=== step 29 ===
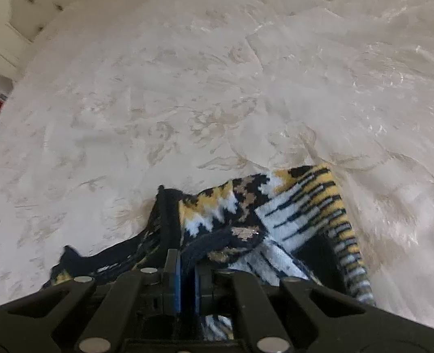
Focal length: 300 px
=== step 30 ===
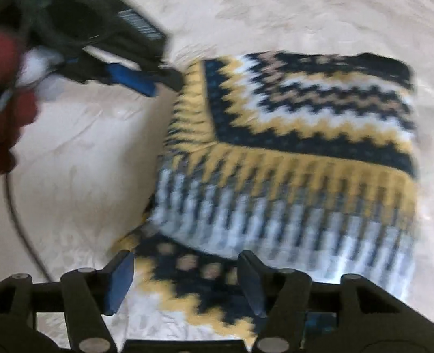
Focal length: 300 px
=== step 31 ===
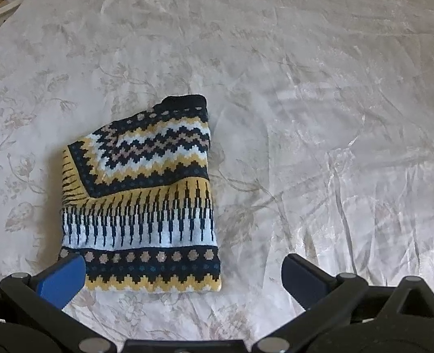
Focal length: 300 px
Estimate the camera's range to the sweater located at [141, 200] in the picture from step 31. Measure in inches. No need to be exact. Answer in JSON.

{"value_in": 14}

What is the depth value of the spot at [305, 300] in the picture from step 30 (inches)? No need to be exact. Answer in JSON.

{"value_in": 3}

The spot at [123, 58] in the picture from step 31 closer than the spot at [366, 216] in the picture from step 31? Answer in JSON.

{"value": false}

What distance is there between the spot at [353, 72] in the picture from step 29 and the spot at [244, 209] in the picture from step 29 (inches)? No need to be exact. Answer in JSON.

{"value_in": 7}

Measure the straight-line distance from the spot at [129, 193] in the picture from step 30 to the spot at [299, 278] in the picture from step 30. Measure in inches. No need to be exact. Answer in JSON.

{"value_in": 8}

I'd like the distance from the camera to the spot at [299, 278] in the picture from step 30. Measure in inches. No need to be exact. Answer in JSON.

{"value_in": 4}

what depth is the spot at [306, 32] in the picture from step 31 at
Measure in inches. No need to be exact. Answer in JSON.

{"value_in": 24}

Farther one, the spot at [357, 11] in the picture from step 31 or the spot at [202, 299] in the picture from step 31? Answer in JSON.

{"value": "spot at [357, 11] in the picture from step 31"}

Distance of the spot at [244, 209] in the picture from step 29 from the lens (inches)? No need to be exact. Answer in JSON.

{"value_in": 10}

